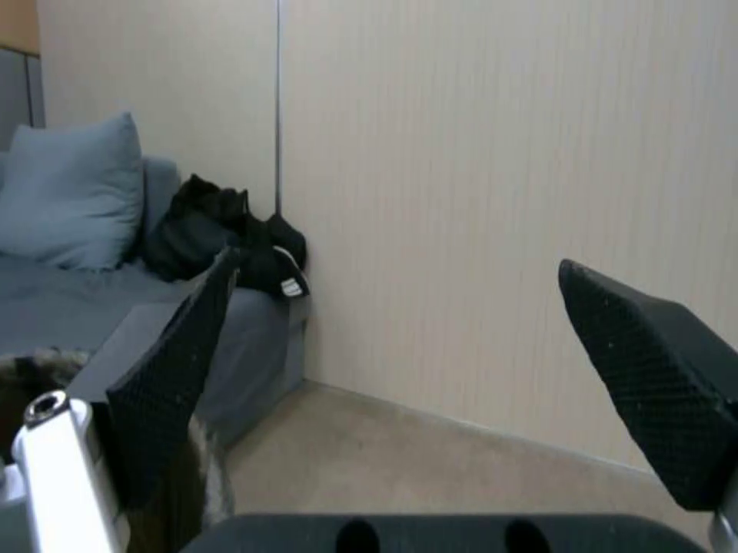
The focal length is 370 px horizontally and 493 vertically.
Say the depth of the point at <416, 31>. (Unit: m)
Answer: approx. 0.983 m
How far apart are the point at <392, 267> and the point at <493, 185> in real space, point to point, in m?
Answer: approx. 0.322 m
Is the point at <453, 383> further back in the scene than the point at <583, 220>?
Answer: yes
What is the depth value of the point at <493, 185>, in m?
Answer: approx. 0.964 m
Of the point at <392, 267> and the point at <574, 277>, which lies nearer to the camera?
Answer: the point at <574, 277>
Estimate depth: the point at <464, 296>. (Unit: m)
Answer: approx. 1.025 m
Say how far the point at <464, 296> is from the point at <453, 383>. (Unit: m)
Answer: approx. 0.190 m
